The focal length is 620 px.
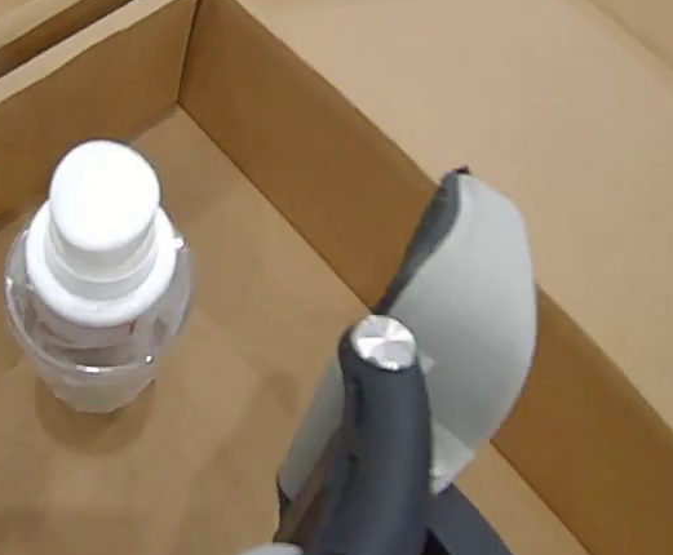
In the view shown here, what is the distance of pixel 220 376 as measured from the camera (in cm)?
21.4

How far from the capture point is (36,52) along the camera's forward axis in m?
0.164

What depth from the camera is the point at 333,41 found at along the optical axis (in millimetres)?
193

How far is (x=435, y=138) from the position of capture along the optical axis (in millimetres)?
193

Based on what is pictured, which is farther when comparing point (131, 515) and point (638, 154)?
point (638, 154)

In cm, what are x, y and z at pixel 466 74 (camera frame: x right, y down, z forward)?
(4.3, -6.8, 22.2)

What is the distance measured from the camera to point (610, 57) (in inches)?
11.68

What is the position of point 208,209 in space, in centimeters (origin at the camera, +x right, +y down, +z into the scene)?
(-4.7, -2.4, 22.8)

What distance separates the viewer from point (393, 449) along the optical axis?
0.270 feet

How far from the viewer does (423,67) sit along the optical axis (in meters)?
0.210

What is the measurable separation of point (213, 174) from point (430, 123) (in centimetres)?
8.2

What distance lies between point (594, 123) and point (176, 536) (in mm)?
203

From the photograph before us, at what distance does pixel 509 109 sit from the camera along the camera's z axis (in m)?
0.223

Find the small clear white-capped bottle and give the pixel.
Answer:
(97,291)

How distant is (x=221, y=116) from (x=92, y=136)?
4.9 centimetres

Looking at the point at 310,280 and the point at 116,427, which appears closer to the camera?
the point at 116,427

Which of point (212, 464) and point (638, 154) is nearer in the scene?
point (212, 464)

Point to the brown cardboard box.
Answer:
(614,149)

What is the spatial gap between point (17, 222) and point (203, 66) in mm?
88
